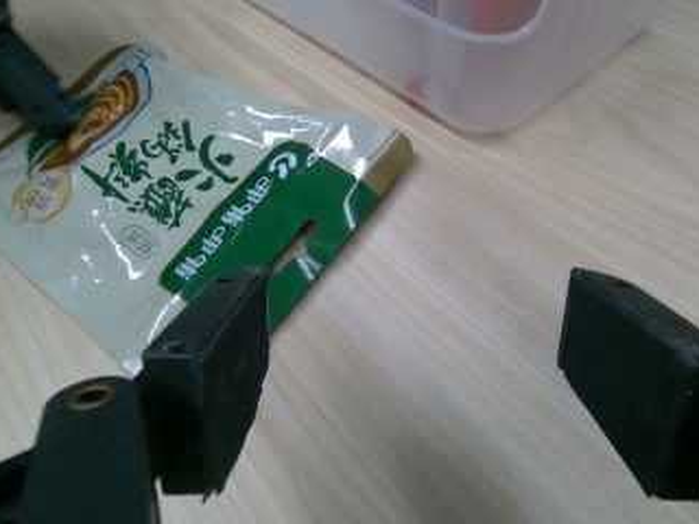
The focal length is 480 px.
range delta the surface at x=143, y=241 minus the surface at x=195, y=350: 4.5 inches
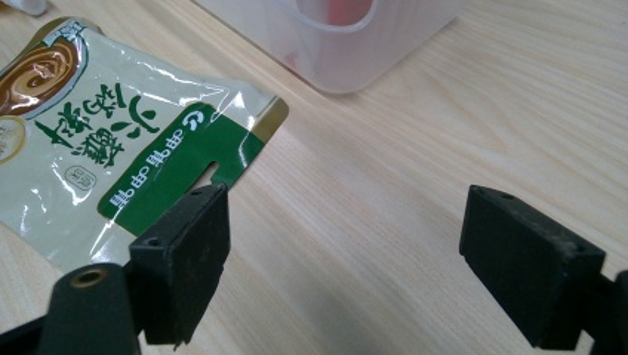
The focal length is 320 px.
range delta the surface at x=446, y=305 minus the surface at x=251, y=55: -3.2 inches
